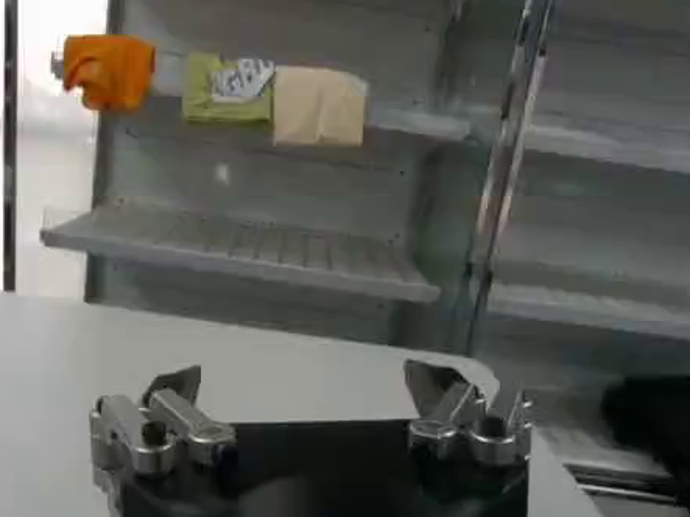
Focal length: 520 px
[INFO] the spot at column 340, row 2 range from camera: 54.8 inches.
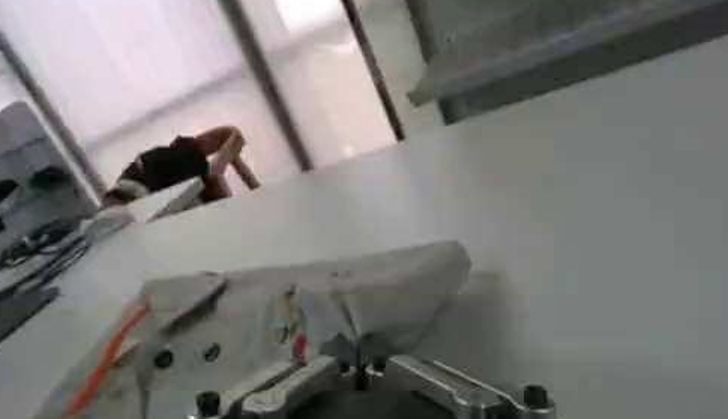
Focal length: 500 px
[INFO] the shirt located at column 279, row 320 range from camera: 13.8 inches.
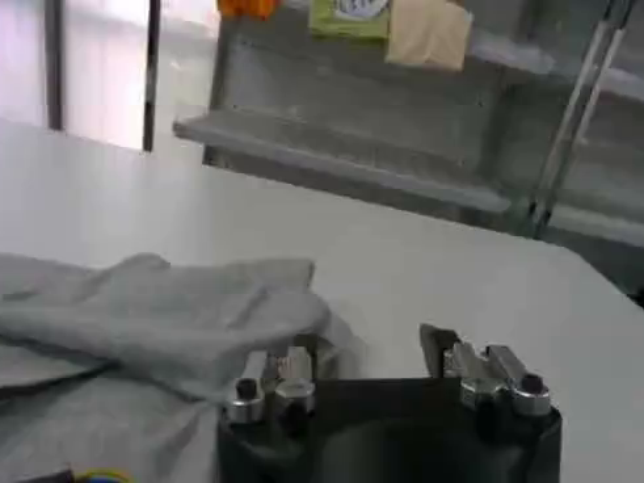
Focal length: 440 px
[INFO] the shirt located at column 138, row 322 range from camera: 10.1 inches.
